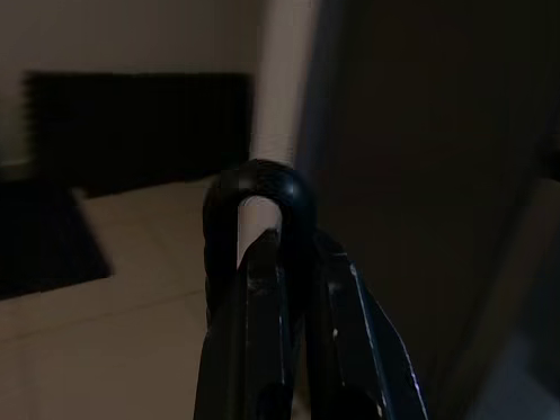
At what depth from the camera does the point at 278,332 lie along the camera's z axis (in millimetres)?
74

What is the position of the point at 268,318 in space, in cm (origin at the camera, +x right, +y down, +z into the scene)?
(-0.2, 1.8, 7.6)

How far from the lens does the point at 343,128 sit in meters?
0.85

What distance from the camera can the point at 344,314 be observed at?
0.253 ft

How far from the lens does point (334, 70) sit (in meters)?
0.82

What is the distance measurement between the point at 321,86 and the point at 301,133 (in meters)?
0.10

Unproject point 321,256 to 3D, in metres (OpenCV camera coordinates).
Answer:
(0.008, 0.009, 0.092)

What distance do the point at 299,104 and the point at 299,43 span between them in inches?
4.33

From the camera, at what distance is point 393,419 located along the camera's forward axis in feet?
0.21

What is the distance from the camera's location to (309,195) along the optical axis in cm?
9.2

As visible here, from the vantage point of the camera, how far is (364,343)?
0.07 metres

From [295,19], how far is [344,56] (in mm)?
109

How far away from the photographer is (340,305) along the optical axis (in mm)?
79

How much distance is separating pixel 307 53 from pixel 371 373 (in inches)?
31.67

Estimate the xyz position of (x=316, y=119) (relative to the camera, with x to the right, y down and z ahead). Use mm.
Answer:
(68, -173, 872)

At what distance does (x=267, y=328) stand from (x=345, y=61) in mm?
795

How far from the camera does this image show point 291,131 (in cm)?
87.8
